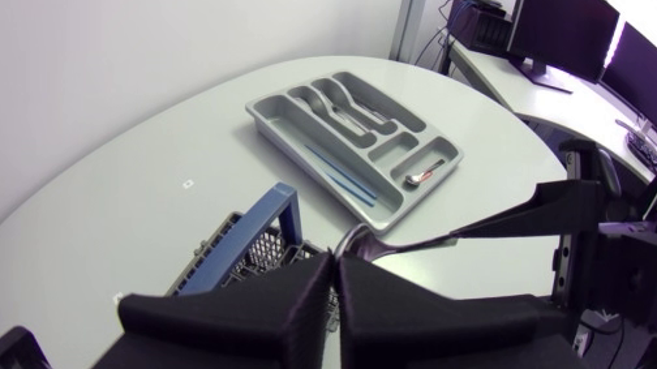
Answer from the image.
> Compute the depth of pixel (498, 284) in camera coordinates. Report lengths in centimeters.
Maybe 39.3 centimeters.
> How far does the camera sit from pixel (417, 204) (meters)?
0.493 meters from the camera.
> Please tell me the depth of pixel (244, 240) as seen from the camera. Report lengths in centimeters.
17.8 centimeters from the camera.
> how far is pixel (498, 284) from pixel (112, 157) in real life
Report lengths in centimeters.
About 76.5 centimeters, straight-line.
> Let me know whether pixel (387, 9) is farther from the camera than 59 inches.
No
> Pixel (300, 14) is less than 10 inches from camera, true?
No
